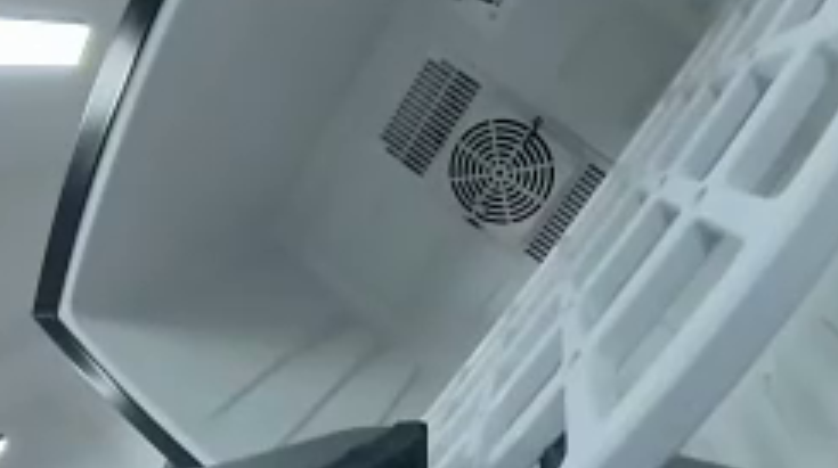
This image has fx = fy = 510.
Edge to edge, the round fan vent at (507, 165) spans 0.081 meters.
